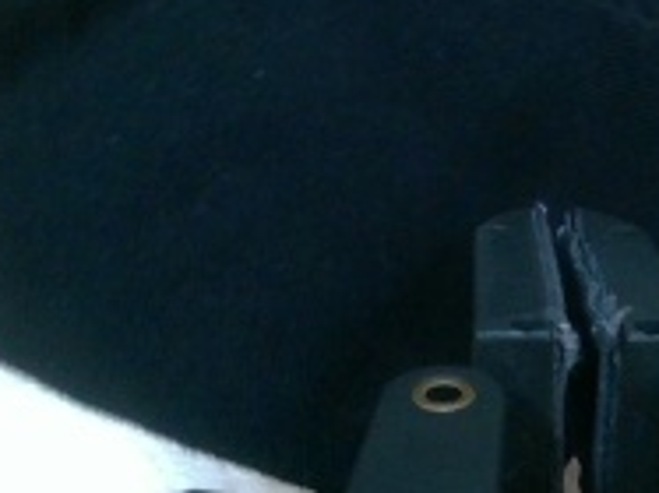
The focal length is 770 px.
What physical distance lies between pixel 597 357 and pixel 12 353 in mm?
79

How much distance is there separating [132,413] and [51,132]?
38 millimetres

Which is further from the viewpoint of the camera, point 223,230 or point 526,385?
point 223,230

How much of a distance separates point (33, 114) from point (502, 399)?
0.249 feet

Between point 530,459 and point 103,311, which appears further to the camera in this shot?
point 103,311

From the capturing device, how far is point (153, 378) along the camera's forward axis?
0.315 feet

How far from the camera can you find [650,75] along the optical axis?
10.4 cm

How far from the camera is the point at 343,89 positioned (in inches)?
4.33

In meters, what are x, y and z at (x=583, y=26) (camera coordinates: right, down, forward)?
(0.038, -0.033, 0.110)

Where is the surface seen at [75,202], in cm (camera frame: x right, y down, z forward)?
(-3.1, -0.6, 10.4)

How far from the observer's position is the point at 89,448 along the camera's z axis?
113 mm

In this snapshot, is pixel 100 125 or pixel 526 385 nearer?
pixel 526 385

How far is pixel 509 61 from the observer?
108mm

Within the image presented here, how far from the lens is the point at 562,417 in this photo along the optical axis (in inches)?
2.89

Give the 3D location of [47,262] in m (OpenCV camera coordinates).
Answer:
(-0.033, 0.002, 0.101)

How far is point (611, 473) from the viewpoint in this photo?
73 mm

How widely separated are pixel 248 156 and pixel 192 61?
19 millimetres

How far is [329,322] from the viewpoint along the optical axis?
0.313 ft

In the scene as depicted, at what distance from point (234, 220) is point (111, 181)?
16mm

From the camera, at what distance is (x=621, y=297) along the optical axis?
0.08 meters
